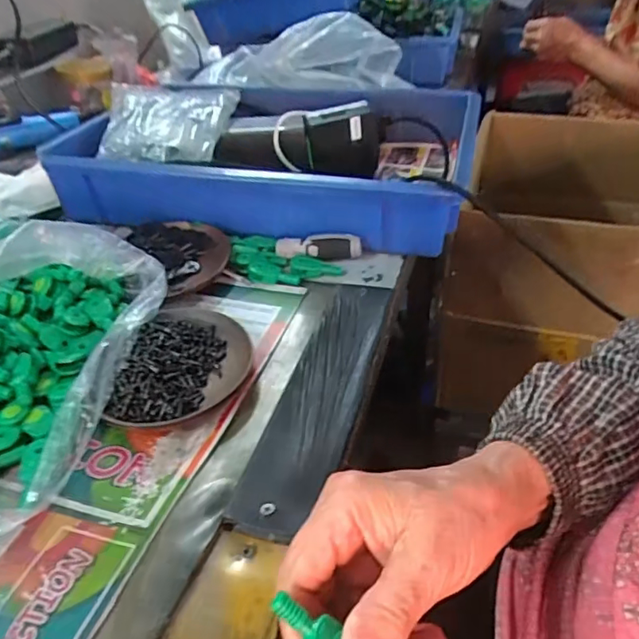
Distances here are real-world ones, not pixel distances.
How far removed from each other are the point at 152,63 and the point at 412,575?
144.5 centimetres

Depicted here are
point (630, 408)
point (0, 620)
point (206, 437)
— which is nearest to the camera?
point (0, 620)

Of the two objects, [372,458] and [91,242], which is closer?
[91,242]

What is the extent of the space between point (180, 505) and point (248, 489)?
0.040m

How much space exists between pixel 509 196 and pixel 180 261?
758mm

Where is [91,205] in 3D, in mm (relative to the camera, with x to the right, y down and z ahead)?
(-245, -122, 584)

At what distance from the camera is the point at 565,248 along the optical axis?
2.110 feet

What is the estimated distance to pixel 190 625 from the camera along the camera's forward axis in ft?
0.817

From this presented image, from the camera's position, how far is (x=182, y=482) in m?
0.313

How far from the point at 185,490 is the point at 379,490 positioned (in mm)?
126

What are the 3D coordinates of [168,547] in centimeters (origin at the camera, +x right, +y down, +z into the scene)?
(-7.8, 11.7, 28.0)

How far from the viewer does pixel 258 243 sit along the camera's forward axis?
524mm

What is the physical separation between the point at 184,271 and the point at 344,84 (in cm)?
42.8

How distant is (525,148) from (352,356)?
2.489ft

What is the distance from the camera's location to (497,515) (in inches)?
9.42

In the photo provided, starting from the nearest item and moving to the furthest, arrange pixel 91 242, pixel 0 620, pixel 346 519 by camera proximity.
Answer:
1. pixel 346 519
2. pixel 0 620
3. pixel 91 242

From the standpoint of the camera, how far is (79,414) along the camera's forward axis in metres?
0.342

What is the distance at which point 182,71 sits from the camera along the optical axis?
52.23 inches

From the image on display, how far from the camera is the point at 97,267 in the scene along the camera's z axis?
0.444 m

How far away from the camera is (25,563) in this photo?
0.923 feet

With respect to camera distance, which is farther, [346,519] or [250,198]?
[250,198]

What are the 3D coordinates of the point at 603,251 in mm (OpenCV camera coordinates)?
(331, -79, 634)

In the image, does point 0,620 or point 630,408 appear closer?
point 0,620
